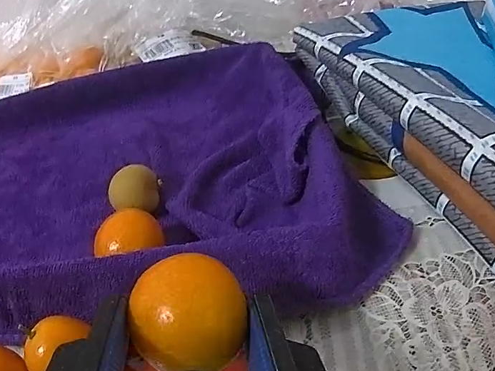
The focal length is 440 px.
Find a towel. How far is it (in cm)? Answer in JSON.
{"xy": [258, 191], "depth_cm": 22.0}
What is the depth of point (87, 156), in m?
0.30
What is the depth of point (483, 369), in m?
0.12
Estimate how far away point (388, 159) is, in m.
0.22
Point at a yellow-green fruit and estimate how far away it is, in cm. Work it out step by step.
Location: (132, 188)
Opposite edges: (109, 186), (158, 189)
Apparent size = sqrt((158 - 109)^2 + (189 - 186)^2) = 49 px
Real size: about 2.6 cm
Distance from the camera = focal length * real size / apparent size = 440 * 2.6 / 49 = 23.3 cm
